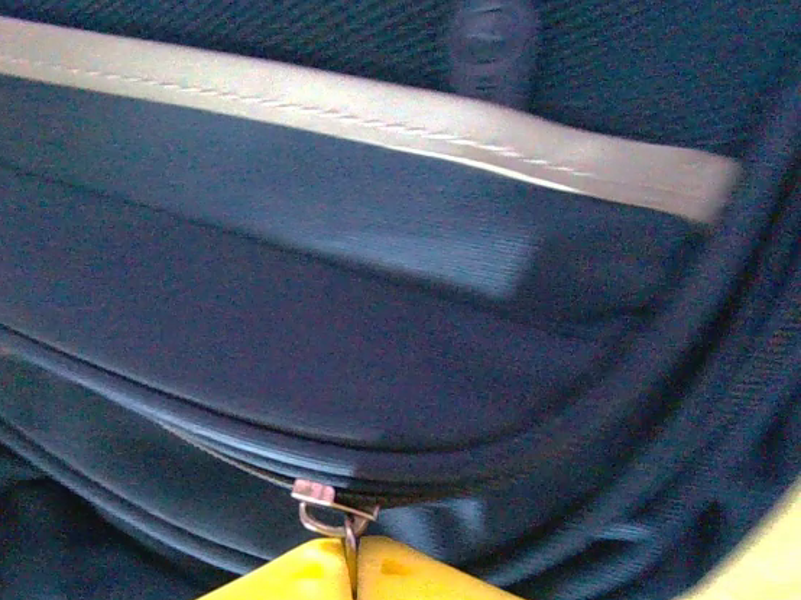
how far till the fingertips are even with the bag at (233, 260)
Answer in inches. Around 1.6in to go.
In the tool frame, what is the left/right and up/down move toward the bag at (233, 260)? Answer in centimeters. Move 2.3cm left and 4.1cm up.
